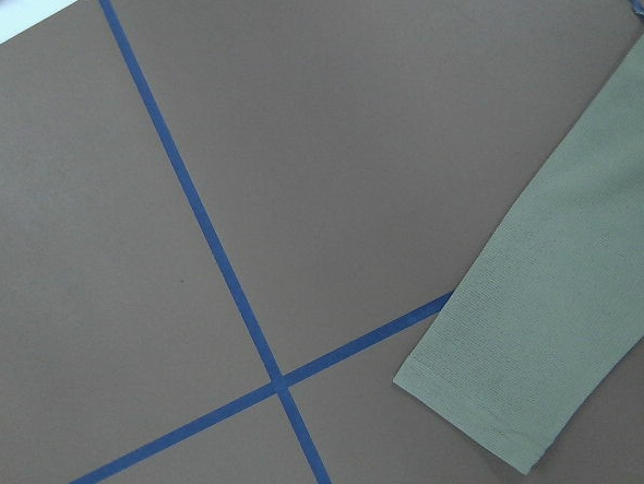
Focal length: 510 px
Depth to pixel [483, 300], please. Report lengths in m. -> 0.397m.
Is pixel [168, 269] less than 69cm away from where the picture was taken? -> Yes.
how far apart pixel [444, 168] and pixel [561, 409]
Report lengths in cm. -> 20.6cm.
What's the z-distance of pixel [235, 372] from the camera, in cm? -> 41.7cm.
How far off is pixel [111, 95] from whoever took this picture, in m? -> 0.463m.
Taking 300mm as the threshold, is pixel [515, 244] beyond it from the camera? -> Yes.
